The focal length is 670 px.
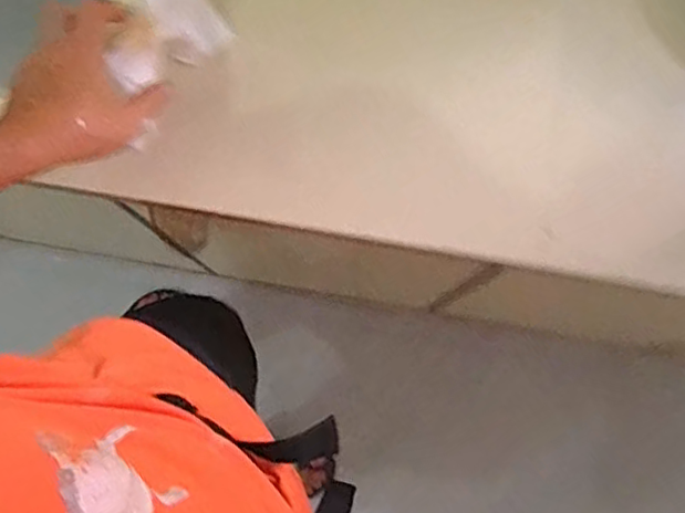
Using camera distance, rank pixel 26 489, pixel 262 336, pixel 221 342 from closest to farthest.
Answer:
1. pixel 26 489
2. pixel 221 342
3. pixel 262 336

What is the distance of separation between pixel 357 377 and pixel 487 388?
0.280 metres

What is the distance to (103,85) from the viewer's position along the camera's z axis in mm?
517

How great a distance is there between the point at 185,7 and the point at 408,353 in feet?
3.419

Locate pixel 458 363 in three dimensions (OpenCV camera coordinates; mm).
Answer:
(256, 234, 1493)

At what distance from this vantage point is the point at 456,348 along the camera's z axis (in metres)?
1.503

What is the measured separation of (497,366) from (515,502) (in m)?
0.278

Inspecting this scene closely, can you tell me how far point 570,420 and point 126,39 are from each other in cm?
115.1

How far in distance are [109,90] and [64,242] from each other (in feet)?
2.940

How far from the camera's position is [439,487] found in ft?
4.552

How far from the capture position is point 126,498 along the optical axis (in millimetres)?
291

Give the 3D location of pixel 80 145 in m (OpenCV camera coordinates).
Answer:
(-0.192, -0.082, 0.492)

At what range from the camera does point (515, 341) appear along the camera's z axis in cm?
147.2

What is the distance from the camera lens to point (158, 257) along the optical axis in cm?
139.4

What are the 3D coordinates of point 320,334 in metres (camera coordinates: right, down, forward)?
(-0.049, 0.173, 1.512)

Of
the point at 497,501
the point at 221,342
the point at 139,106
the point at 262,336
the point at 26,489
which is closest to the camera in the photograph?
the point at 26,489

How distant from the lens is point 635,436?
131.6cm

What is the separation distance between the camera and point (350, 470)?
55.69 inches

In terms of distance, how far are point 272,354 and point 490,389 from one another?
0.479m

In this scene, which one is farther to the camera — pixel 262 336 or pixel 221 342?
pixel 262 336

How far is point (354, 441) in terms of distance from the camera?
144.2cm

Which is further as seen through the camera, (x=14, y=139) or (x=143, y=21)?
(x=143, y=21)

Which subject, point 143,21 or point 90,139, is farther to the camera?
point 143,21
